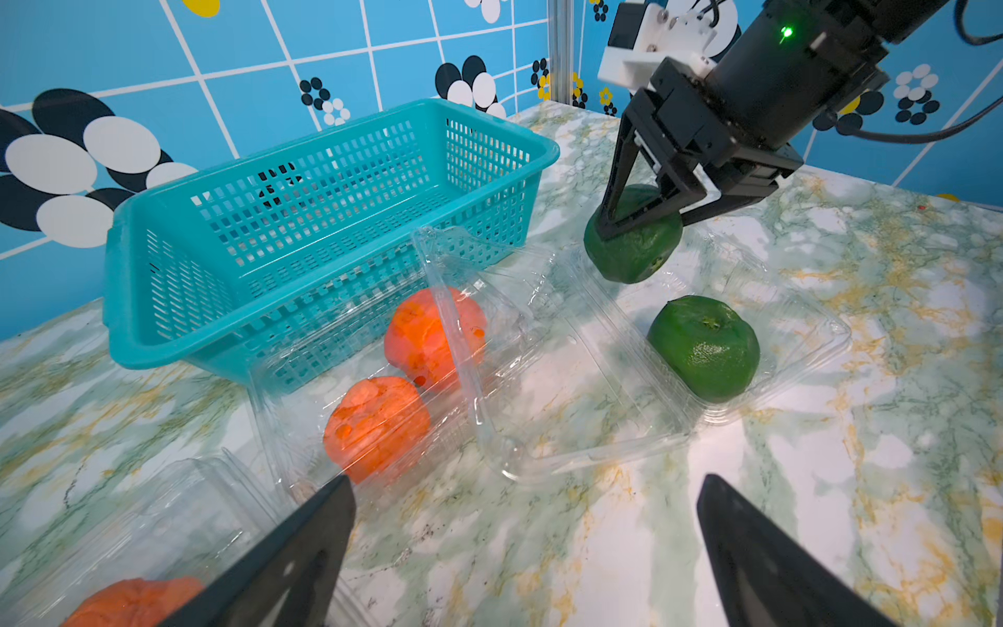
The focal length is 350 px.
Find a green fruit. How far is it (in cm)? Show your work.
Location: (701, 338)
Edge pixels: (678, 374), (737, 315)
Span in the image = √((737 - 678)² + (374 - 315)²) = 83 px
True span ≈ 5.8 cm
Depth = focal length · true span / span in the image = 350 · 5.8 / 83 = 24.5 cm
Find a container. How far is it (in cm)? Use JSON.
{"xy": [802, 334], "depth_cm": 29.8}
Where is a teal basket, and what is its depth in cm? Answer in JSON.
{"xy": [248, 253], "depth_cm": 40.6}
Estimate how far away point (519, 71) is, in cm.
73.8
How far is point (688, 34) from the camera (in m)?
0.215
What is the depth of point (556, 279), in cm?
37.4
